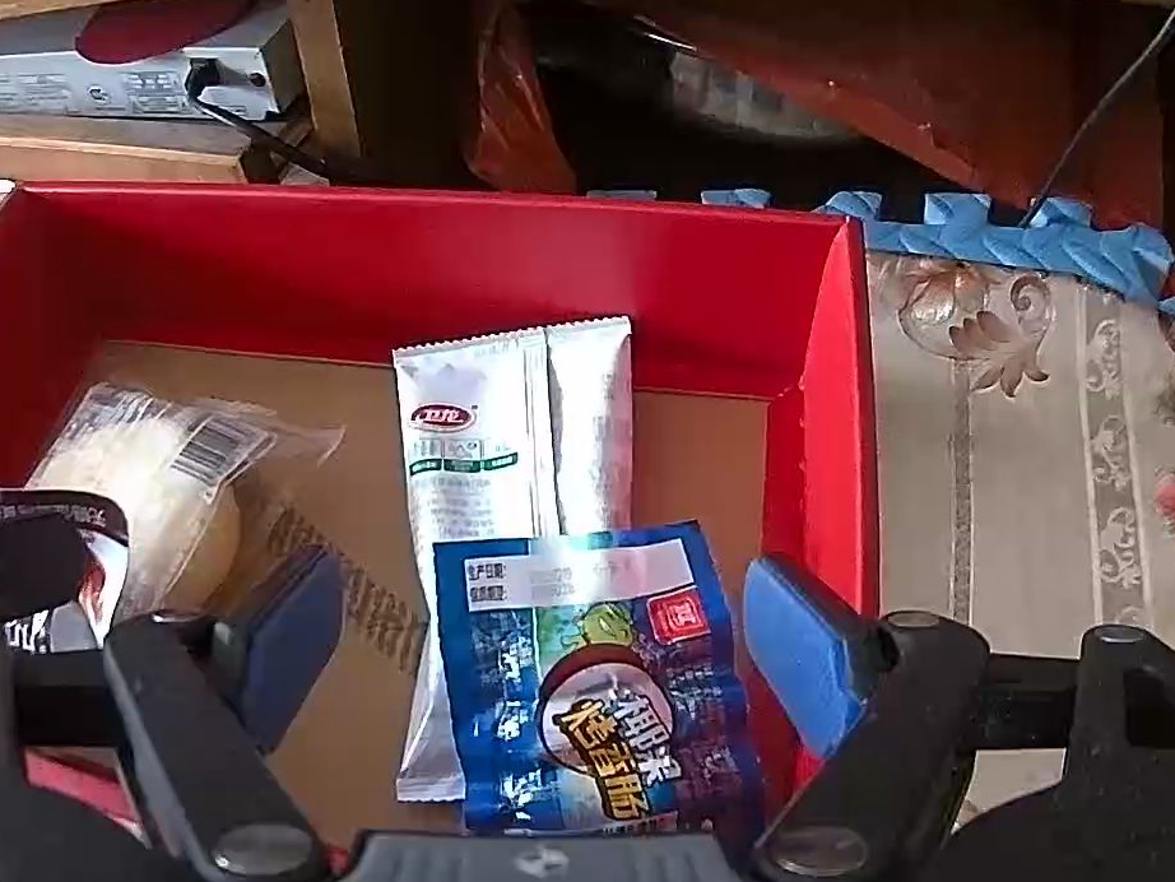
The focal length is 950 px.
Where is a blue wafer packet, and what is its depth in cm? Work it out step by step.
Pixel: (591, 655)
Endpoints: (450, 705), (740, 681)
Size in pixels = sqrt((740 - 450)**2 + (705 - 681)**2) = 291 px
Actual size ~ 6.7 cm
Distance = focal length * actual size / size in pixels = 950 * 6.7 / 291 = 21.9 cm
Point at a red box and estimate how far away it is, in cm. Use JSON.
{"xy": [733, 298], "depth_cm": 27.5}
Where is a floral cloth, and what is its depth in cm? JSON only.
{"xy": [1073, 465], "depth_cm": 26.1}
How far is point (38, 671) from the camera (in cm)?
8.2
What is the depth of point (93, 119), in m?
0.362
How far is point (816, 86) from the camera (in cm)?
35.1
